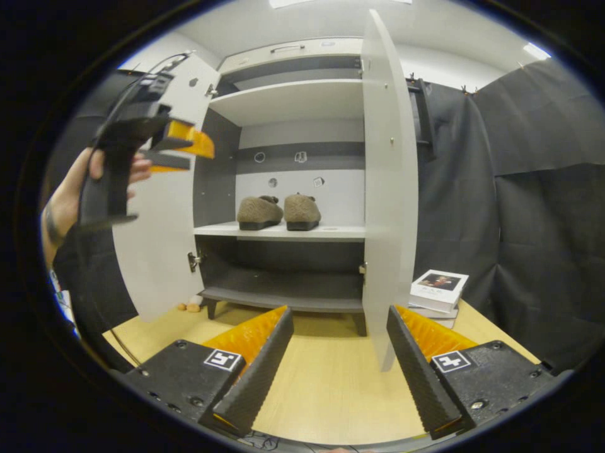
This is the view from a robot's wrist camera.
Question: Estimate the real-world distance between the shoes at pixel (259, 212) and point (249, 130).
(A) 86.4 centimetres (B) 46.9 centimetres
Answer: B

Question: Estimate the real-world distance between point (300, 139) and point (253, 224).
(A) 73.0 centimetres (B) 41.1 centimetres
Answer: B

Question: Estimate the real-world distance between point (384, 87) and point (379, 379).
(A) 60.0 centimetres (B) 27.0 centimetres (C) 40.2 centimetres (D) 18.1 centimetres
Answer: A

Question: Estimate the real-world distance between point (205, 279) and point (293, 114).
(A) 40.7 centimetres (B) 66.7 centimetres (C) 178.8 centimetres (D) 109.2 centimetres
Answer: B

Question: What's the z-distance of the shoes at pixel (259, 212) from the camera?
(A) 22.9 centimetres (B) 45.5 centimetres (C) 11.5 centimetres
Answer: B

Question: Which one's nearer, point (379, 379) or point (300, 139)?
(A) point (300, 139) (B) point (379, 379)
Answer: B

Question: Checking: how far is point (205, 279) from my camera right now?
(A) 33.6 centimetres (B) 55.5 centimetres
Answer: B

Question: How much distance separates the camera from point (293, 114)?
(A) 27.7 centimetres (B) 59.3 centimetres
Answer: B

